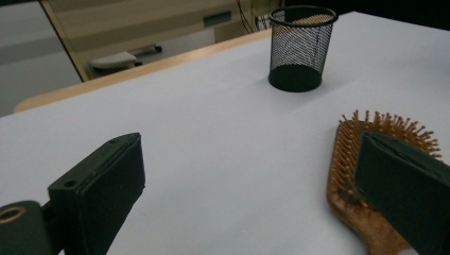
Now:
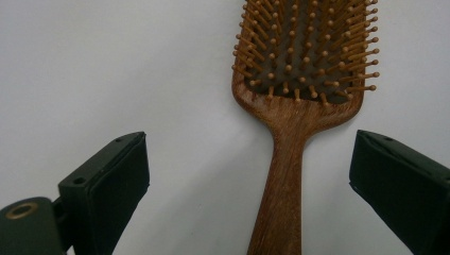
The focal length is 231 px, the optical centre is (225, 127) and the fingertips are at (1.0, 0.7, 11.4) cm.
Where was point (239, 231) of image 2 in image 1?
out of view
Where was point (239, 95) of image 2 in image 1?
[333, 201]
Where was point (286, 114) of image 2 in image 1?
[376, 224]
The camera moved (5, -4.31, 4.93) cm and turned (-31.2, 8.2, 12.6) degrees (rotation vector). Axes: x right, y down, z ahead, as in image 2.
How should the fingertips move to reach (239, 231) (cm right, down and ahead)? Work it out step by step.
In image 1: out of view, so can't triangulate
Depth ~ 13.6 cm
Right of the camera = (x - centre x) * depth / focal length = (239 - 225) * 13.6 / 231 = 0.8 cm
Down from the camera = (y - centre y) * depth / focal length = (231 - 127) * 13.6 / 231 = 6.1 cm
Offset = (right, down, depth) - fingertips = (0.8, 6.1, 13.6) - (1.0, 0.7, 11.4) = (-0.2, 5.4, 2.2) cm
Would closing now pinch that exact spot? no
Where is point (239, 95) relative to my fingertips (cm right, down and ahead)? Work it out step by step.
In image 1: (333, 201)
Lens distortion: small
Corrected for the turn = (333, 201) rotated by (31.2, -8.2, -12.6) degrees = (294, 51)
Disparity in x = 294 - 239 = 55 px
Pixels from centre = 294 - 225 = 69 px
Depth = (focal length * move right - pixels from centre * move ahead) / disparity = (231 * 5 - 69 * 4.93) / 55 = (1155 - 340.17) / 55 = 814.83 / 55 = 14.8 cm
Right of the camera = (x - centre x) * depth / focal length = (239 - 225) * 14.8 / 231 = 0.9 cm
Down from the camera = (y - centre y) * depth / focal length = (95 - 127) * 14.8 / 231 = -2.1 cm
Offset = (right, down, depth) - fingertips = (0.9, -2.1, 14.8) - (1.0, 0.7, 11.4) = (-0.1, -2.8, 3.4) cm
Would closing now pinch that exact spot? no
